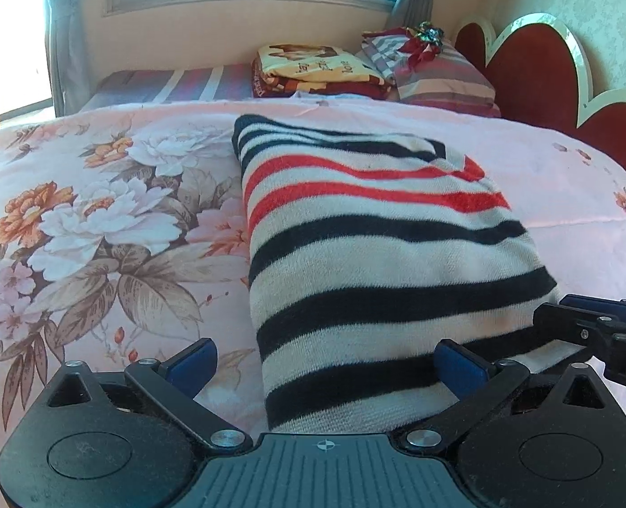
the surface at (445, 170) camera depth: 25.2 cm
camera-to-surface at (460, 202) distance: 21.6 cm
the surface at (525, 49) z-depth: 106.4 cm
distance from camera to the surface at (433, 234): 18.5 cm
